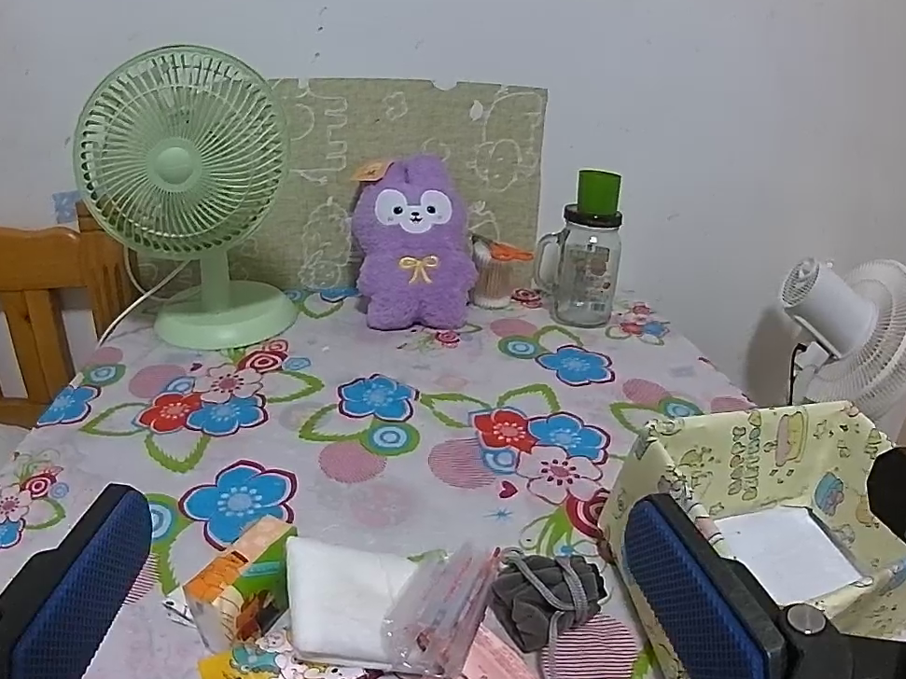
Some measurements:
**Question:** Say the green lid is blown rightward. Does it drift toward the edge or the middle of the image?
(A) the edge
(B) the middle
**Answer:** A

**Question:** If the green lid and the white floor fan were both pushed rightward across the camera's view, which of the white floor fan or the green lid would be in the lead?
(A) the white floor fan
(B) the green lid
**Answer:** A

**Question:** To blur out the part of the gift-wrap-covered box seen at (x=735, y=463) for privacy, which half of the image can stay sharp, left or right?
(A) right
(B) left
**Answer:** B

**Question:** To narrow the gap between the purple plush and the white floor fan by nudging only the white floor fan, which side of the white floor fan do you touch, left or right, in the camera's view?
(A) right
(B) left
**Answer:** A

